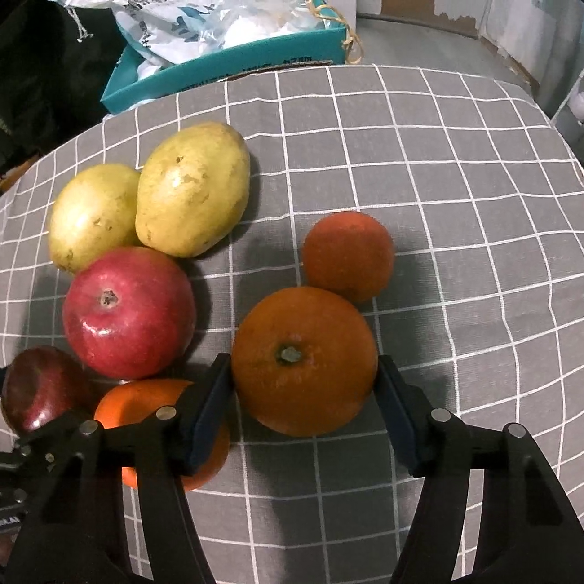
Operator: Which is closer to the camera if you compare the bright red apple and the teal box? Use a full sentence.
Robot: Between the bright red apple and the teal box, the lens is nearest to the bright red apple.
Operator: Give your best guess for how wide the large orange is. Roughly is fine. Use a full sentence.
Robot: The width of the large orange is 56 mm.
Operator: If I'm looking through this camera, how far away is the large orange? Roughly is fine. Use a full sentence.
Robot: Relative to the camera, the large orange sits at a depth of 91 mm.
